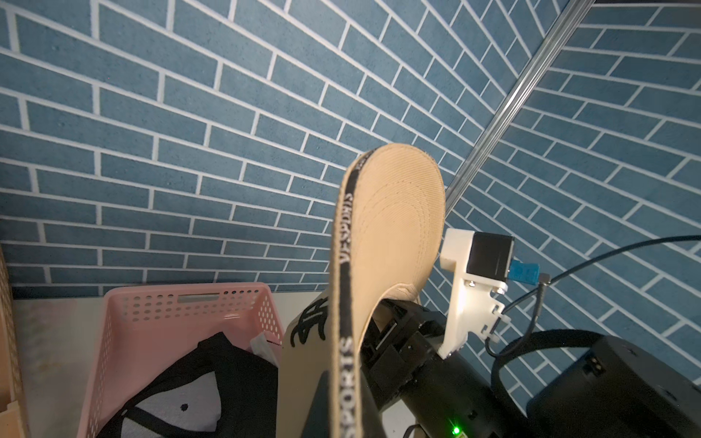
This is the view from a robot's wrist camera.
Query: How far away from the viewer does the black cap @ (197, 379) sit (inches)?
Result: Depth: 14.9 inches.
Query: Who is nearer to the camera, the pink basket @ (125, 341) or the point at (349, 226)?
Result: The point at (349, 226) is nearer the lens.
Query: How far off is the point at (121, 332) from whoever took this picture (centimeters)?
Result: The depth is 39.5 centimeters.
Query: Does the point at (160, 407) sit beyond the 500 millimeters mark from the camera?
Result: No.
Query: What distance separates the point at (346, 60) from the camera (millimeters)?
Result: I'd estimate 399 millimeters.
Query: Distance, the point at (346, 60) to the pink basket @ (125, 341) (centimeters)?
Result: The distance is about 55.6 centimeters.
